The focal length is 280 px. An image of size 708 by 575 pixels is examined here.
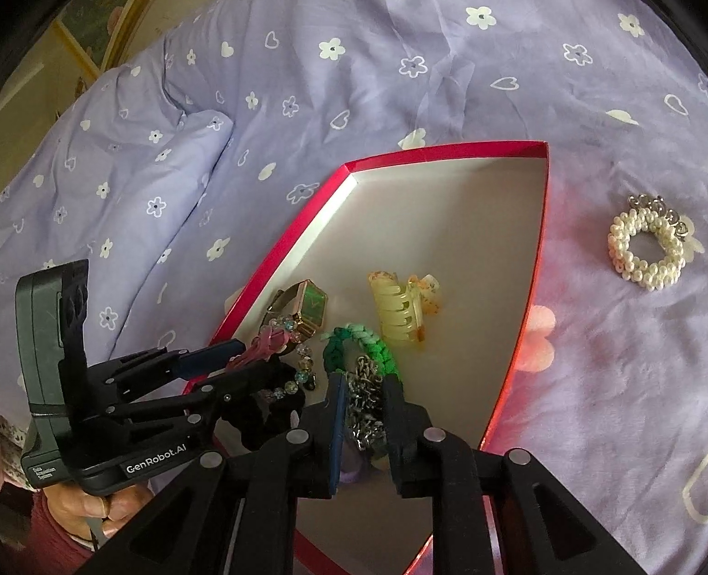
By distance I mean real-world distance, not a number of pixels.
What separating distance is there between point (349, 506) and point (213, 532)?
0.273 feet

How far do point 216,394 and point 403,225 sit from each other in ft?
0.574

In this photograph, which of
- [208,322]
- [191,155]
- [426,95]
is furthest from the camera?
[191,155]

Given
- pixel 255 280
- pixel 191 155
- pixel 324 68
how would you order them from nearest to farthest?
pixel 255 280 → pixel 324 68 → pixel 191 155

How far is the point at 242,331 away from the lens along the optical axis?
0.752 ft

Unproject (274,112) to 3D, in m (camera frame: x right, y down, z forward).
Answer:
(-0.153, -0.342, 0.462)

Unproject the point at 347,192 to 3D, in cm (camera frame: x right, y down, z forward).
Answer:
(-0.7, -10.1, 29.1)

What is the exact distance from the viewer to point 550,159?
0.562 ft

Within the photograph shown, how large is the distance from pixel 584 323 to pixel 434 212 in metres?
0.135

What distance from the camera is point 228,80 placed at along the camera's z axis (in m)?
0.466

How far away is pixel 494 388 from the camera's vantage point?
10.9cm

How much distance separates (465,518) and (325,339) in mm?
143

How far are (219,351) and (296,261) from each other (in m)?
0.112

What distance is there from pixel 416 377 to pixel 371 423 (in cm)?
3.5

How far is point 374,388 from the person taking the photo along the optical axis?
0.128m

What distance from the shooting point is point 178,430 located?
0.097 m

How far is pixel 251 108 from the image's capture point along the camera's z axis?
498 mm

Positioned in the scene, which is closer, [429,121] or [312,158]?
[429,121]

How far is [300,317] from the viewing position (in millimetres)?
181

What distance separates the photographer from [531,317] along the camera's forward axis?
123 mm

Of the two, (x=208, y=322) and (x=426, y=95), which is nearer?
(x=208, y=322)

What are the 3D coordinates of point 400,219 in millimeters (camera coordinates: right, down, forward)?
(37, -55, 222)

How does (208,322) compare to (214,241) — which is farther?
(214,241)
